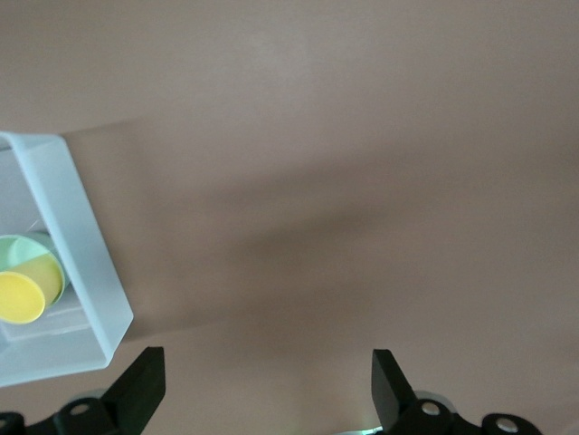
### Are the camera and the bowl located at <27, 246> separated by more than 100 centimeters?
no

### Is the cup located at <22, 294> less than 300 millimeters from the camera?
no

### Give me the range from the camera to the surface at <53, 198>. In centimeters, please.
approximately 42.9 centimeters

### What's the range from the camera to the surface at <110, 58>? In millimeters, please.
approximately 451 millimeters

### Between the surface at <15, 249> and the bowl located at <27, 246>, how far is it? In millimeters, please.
approximately 25 millimeters

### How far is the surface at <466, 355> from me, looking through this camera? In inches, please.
approximately 23.9 inches

